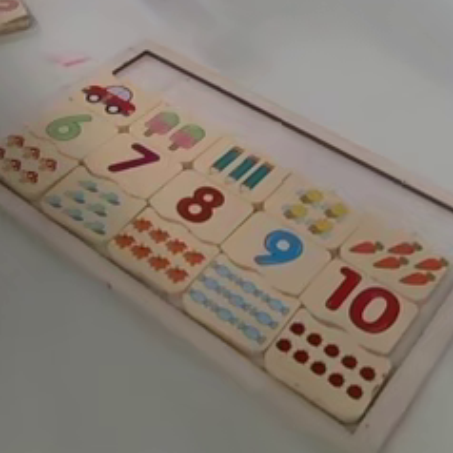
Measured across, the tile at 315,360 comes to 35 mm.
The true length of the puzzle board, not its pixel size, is 193 mm.
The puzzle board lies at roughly 265 mm from the camera.
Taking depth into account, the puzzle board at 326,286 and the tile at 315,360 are 32 mm apart.
